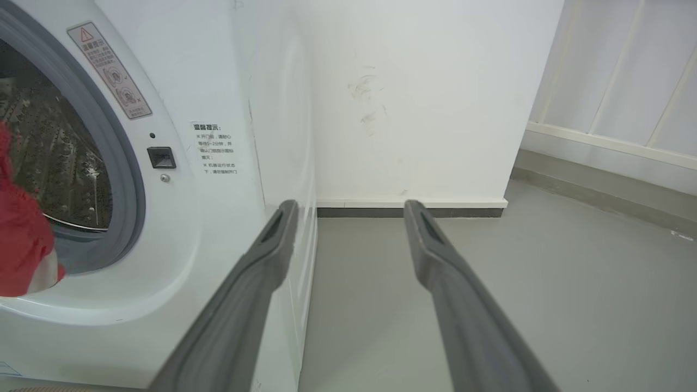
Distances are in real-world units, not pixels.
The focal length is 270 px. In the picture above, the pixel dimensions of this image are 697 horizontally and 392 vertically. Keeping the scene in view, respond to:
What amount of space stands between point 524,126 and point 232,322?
1013 mm

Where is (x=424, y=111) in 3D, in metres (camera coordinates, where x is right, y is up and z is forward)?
(0.240, 0.253, 0.837)

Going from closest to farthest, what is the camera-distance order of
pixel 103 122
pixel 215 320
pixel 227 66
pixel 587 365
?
pixel 215 320 → pixel 227 66 → pixel 103 122 → pixel 587 365

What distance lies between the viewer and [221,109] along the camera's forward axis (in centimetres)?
22.9

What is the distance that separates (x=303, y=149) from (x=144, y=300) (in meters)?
0.36

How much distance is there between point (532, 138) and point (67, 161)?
5.884ft

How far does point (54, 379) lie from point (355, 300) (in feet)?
2.09

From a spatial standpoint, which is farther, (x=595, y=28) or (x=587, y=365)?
(x=595, y=28)

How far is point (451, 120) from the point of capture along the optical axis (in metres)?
0.85

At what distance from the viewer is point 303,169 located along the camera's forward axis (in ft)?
1.83

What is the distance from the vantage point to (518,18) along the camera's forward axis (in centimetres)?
71.4

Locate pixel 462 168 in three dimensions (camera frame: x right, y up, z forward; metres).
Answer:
(0.395, 0.085, 0.923)

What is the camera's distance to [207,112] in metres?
0.23

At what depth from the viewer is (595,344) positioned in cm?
57.7

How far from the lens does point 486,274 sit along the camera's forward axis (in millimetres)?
772

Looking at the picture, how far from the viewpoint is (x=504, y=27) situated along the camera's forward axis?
0.72 metres

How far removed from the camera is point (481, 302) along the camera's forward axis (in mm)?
70

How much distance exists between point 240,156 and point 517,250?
91.2 centimetres

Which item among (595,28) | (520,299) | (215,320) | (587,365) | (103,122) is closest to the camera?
(215,320)

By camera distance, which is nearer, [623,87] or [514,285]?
[514,285]

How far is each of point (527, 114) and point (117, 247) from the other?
1037 millimetres

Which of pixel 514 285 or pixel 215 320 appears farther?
pixel 514 285

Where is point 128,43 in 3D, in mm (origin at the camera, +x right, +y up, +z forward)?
(-170, 117, 203)
